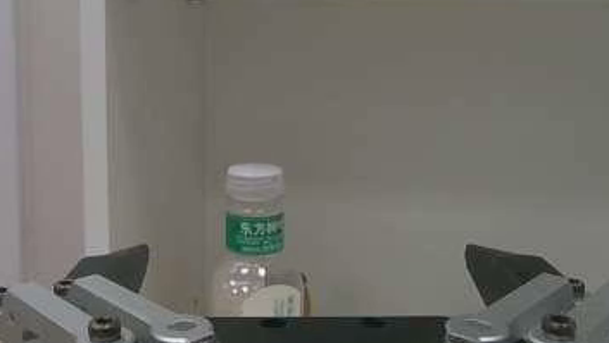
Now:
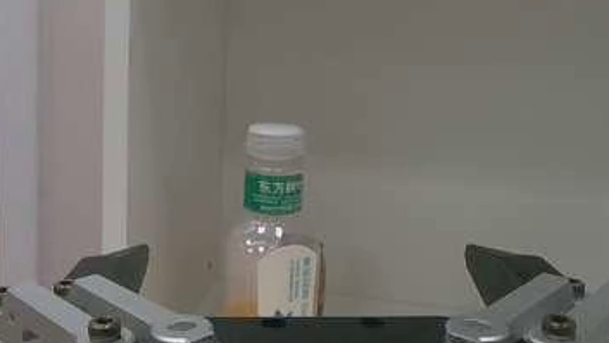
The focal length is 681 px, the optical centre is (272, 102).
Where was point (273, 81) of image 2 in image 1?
[252, 115]
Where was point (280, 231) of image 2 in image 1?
[263, 271]
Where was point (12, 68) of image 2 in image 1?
out of view
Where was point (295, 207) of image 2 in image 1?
[277, 247]
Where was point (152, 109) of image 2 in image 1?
[132, 154]
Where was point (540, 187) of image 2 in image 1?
[519, 210]
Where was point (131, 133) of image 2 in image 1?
[112, 180]
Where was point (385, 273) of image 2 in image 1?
[370, 301]
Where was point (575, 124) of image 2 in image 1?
[550, 147]
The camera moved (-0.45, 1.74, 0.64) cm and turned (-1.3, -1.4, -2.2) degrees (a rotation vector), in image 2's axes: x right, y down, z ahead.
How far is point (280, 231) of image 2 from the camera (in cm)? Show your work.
Match in image 1: (263, 271)
Lens distortion: small
Without the rotation = (263, 271) rotated by (1.3, 1.4, 2.2) degrees = (273, 255)
Parallax in y = 255 - 231 = 24 px
Pixels from centre = 255 - 102 = 153 px
Depth = (focal length * move down - pixels from centre * move ahead) / parallax = (681 * 1.74 - 153 * 0.64) / 24 = (1184.94 - 97.92) / 24 = 1087.02 / 24 = 45.3 cm
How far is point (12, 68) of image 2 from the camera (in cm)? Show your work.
Match in image 1: out of view, so can't triangulate
Depth ~ 72.8 cm
